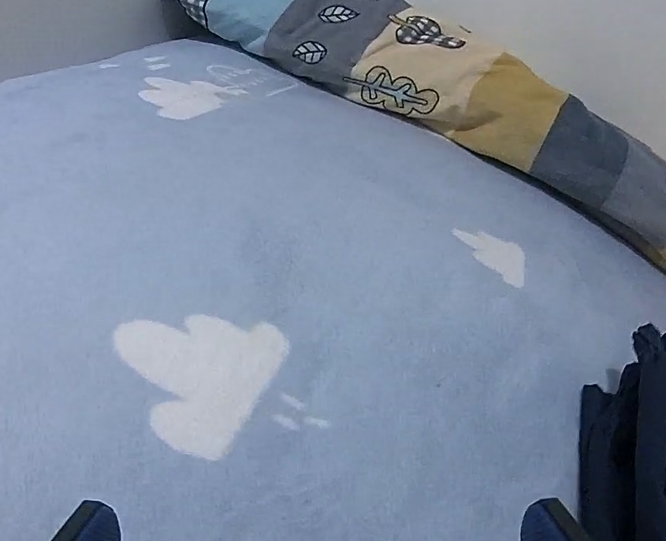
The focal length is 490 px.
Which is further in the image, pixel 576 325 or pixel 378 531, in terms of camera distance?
pixel 576 325

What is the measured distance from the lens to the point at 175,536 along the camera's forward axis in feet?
0.53

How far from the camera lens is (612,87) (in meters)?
0.91

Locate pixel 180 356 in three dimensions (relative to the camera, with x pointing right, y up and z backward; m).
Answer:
(-0.077, -0.042, -0.236)

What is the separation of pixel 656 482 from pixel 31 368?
329mm

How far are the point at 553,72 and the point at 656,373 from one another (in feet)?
3.03

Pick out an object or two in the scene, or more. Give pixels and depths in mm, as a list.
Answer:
- long patchwork bolster [502, 94]: 592 mm

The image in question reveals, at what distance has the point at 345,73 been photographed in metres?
0.63

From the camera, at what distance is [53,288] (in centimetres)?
24.4

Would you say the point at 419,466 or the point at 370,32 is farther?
the point at 370,32

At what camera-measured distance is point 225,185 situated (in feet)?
1.27

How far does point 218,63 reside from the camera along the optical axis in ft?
2.08

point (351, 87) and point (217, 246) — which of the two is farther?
point (351, 87)

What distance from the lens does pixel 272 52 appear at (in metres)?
0.66

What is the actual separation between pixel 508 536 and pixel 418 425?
77 mm

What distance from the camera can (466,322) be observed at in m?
0.34

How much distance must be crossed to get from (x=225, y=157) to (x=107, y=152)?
4.17 inches

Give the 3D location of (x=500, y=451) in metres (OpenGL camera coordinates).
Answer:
(0.095, -0.098, -0.248)
